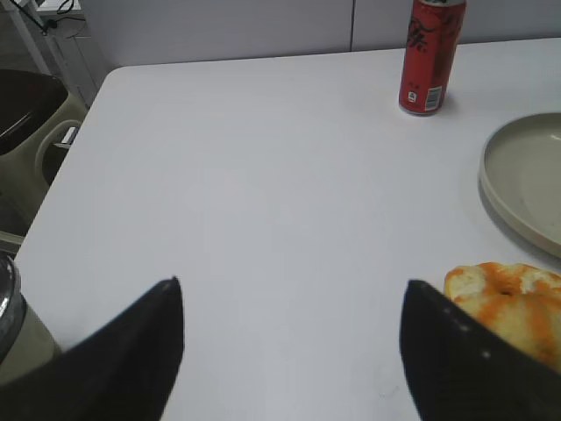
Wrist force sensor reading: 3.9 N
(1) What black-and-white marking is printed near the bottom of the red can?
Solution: A barcode
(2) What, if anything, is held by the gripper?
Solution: The gripper is not holding anything.
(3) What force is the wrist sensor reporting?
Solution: 3.9 N
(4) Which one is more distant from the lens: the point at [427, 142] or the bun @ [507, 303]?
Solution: The point at [427, 142].
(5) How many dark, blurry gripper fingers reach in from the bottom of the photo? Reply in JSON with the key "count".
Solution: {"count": 2}
